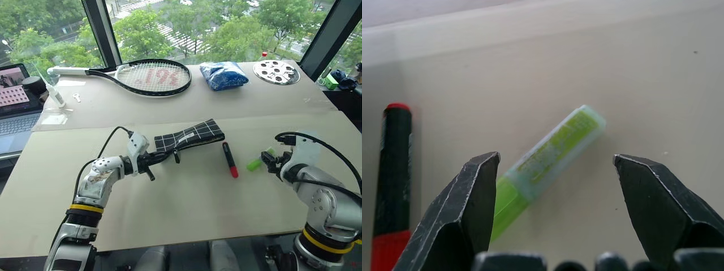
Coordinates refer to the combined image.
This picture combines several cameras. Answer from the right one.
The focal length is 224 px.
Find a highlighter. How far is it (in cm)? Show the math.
Position in the image: (546, 166)
Edges: (523, 156), (550, 184)
Span in pixels = √((550 - 523)² + (184 - 156)²) = 39 px
Physical span ≈ 2.4 cm
Depth = focal length · physical span / span in pixels = 224 · 2.4 / 39 = 13.8 cm
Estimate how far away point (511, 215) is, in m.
0.13
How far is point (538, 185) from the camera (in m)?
0.13
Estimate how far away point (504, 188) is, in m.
0.13
